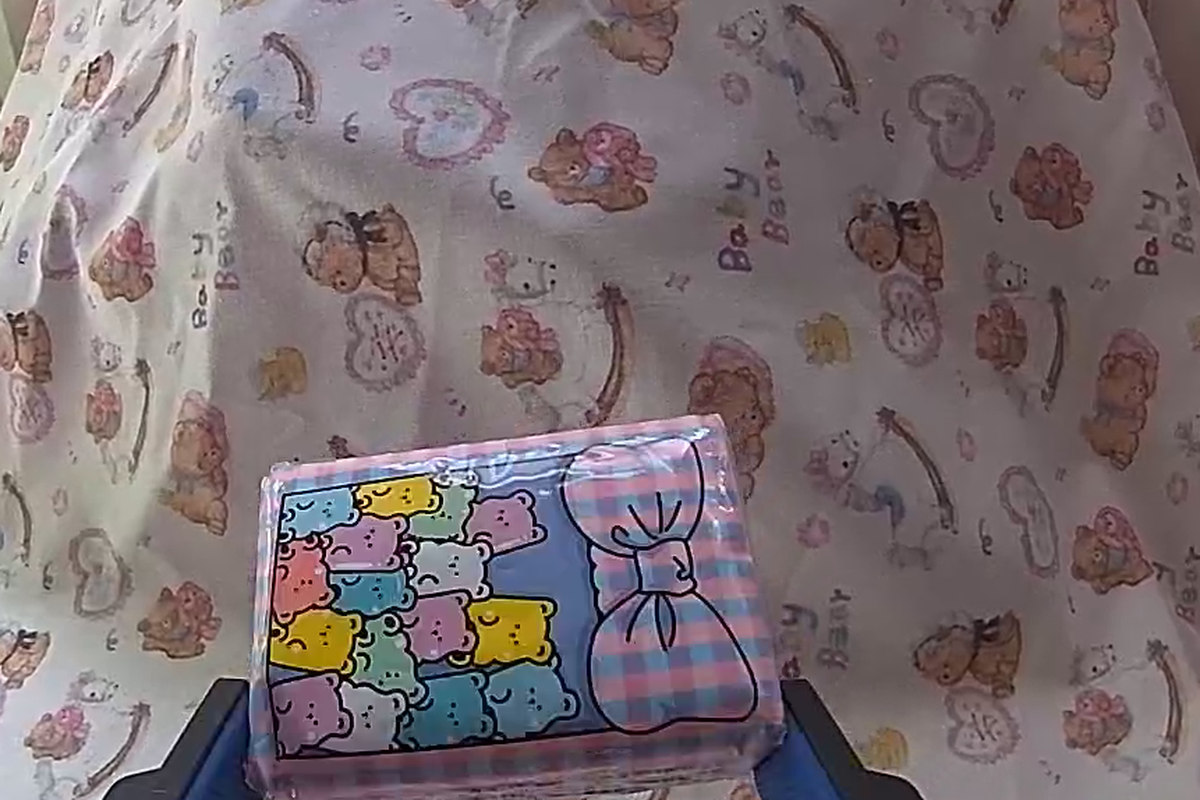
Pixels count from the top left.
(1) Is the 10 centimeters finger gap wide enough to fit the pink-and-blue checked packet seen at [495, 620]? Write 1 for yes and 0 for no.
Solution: 1
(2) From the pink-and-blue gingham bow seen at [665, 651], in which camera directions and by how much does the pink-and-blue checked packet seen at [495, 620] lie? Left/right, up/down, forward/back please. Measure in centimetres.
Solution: 2.2 centimeters to the left, 0.3 centimeters up and 0.5 centimeters forward
